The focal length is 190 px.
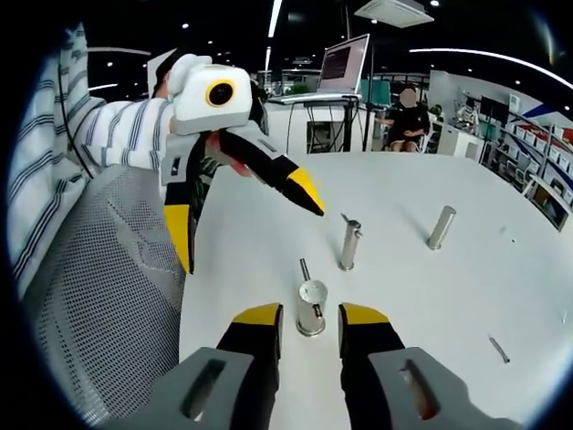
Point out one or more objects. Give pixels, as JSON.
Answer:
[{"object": "loose cotter pin", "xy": [497, 348]}]

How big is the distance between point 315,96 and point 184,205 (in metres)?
0.522

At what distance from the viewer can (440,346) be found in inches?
4.25

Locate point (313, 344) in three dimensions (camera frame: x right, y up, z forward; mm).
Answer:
(22, -114, 141)

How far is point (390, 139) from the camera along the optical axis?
190.7cm

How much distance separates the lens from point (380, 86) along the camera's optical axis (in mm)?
1312

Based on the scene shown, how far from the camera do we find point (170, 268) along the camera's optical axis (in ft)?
0.721

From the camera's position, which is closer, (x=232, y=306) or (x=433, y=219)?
(x=232, y=306)

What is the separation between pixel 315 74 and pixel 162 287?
561.7 cm

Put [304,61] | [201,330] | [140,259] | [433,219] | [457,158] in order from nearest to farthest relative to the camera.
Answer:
[201,330] < [140,259] < [433,219] < [457,158] < [304,61]

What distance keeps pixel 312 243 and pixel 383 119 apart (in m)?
2.269

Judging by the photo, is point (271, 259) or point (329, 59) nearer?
point (271, 259)

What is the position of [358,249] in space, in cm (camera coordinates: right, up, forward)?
(9.0, -4.4, 23.0)

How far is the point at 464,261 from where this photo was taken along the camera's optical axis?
18.3 centimetres

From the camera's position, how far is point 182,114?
0.444 feet

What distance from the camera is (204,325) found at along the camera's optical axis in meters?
0.158

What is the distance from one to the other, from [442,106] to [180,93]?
5.946 metres

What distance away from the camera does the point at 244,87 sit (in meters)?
0.147
